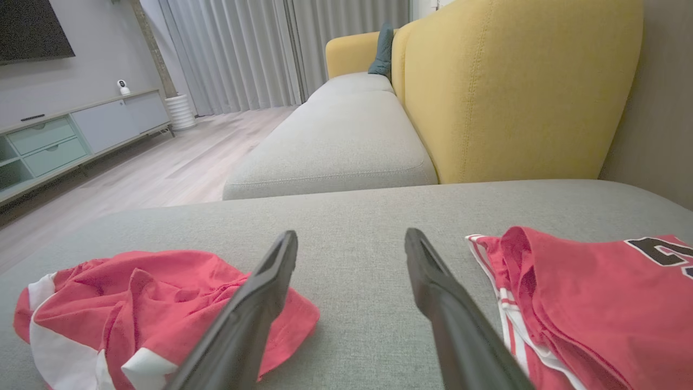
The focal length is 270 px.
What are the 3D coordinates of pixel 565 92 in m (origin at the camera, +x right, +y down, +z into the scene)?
(0.377, -0.214, 0.445)

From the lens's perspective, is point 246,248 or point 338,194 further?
point 338,194

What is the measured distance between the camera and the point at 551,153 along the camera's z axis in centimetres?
50.4

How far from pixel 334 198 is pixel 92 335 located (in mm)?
336

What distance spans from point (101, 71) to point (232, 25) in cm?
156.0

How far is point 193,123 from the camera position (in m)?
3.18

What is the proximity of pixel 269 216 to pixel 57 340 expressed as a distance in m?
0.26

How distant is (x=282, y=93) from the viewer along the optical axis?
3.58 m

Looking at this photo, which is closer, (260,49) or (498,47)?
(498,47)

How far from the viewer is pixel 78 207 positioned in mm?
1558

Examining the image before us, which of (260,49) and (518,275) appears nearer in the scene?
(518,275)

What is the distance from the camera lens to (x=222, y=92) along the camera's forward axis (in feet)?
11.95

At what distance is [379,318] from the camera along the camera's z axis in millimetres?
237

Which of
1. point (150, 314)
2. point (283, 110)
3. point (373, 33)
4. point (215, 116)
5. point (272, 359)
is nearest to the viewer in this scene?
point (272, 359)

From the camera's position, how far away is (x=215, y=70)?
11.507 feet

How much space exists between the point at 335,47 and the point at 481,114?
2.50 metres

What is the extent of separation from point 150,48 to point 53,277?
3.68 m

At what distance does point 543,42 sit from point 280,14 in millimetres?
3581

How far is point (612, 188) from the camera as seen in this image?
39.9 cm

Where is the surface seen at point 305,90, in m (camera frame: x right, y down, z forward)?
(-0.554, -1.696, 3.549)

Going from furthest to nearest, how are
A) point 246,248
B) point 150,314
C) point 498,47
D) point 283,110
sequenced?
point 283,110 → point 498,47 → point 246,248 → point 150,314

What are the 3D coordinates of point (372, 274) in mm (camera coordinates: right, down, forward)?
(26, 60, 279)

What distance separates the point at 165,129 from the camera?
9.958 ft
